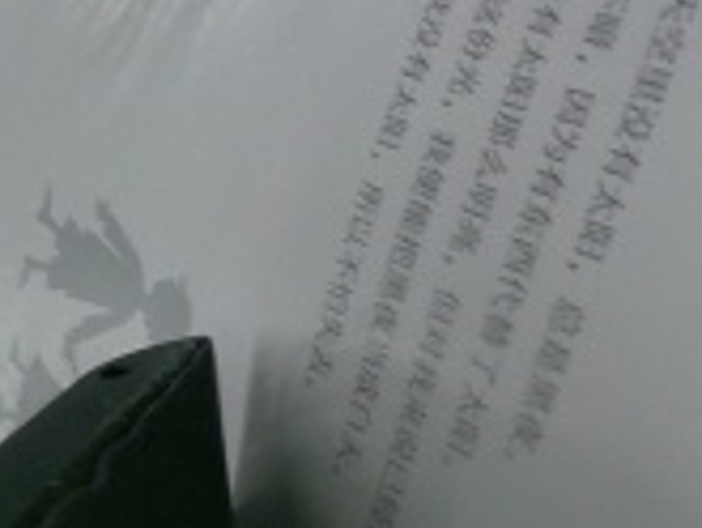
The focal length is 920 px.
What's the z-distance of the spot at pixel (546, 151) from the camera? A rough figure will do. 78 mm
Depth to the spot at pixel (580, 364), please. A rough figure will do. 72 mm
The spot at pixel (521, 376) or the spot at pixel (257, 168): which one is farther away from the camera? the spot at pixel (257, 168)
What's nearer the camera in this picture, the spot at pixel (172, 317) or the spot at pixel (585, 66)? the spot at pixel (585, 66)
